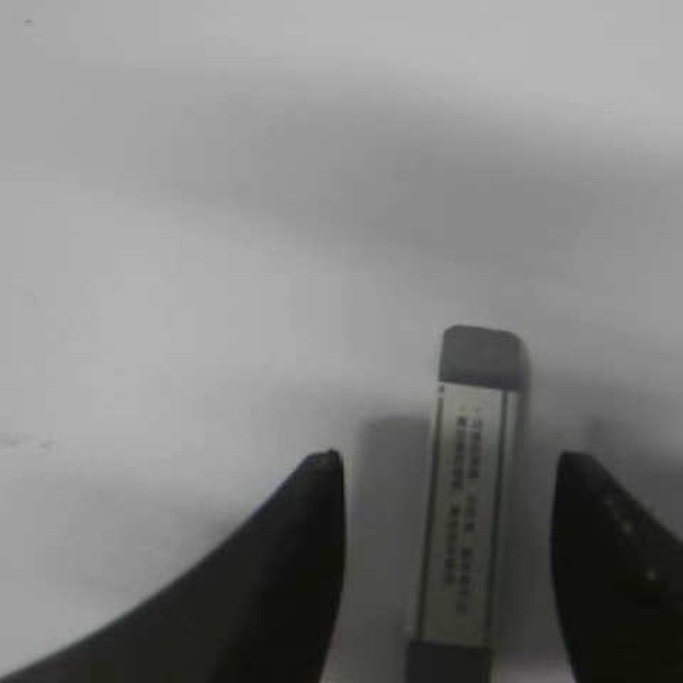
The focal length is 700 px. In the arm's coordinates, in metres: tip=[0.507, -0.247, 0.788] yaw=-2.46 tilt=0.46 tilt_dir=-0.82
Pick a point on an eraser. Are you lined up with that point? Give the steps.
Eraser: at (468, 497)
Spot straight below the gripper: (446, 494)
Offset right in the picture: about 0.004 m
Offset up in the picture: about 0.000 m
Picture right, in the arm's axes = (cos(yaw), sin(yaw)) = (cos(-2.46), sin(-2.46)) = (-0.777, -0.630)
Picture up, in the arm's axes = (-sin(yaw), cos(yaw)) = (0.630, -0.777)
Move = offset right * picture right + offset up * picture up = 0.004 * (-0.777, -0.630) + 0.000 * (0.630, -0.777) = (-0.003, -0.003) m
New position = tip + move = (0.507, -0.247) + (-0.003, -0.003) = (0.504, -0.250) m
Length of the move = sqrt((-0.003)^2 + (-0.003)^2) = 0.004 m
Lined up (within 0.02 m)? 0.004 < 0.02, so yes
